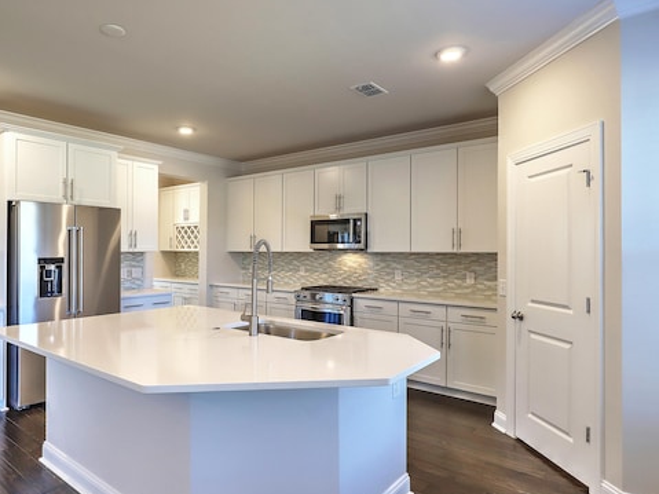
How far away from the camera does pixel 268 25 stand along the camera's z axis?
8.47 ft

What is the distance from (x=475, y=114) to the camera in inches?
173

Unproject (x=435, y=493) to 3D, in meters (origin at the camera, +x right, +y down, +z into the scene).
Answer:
(0.57, 1.34, 2.48)

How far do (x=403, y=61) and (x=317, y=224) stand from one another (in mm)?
2436

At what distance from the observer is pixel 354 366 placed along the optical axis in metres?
1.76

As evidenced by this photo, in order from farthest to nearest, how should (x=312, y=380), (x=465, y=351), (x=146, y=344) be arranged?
(x=465, y=351), (x=146, y=344), (x=312, y=380)

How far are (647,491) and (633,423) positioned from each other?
0.33 metres

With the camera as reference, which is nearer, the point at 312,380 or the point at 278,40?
the point at 312,380

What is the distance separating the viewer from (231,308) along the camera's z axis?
584 cm

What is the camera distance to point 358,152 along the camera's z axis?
17.7ft

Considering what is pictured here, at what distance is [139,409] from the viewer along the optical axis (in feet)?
6.54

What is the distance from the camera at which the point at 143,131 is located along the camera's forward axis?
4.67 metres

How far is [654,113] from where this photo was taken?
241 cm

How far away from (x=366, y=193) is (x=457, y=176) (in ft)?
3.25

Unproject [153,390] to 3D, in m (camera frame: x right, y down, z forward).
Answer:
(-0.59, 0.48, 1.43)

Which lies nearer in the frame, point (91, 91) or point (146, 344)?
point (146, 344)

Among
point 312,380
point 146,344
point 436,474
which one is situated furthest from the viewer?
point 436,474

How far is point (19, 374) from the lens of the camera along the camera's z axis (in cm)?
346

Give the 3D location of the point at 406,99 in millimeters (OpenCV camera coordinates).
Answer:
(635, -1241, 3911)

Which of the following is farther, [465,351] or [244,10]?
[465,351]

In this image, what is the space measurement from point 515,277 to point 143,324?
255cm

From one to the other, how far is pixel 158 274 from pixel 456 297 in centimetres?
480

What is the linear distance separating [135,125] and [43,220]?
1392 millimetres
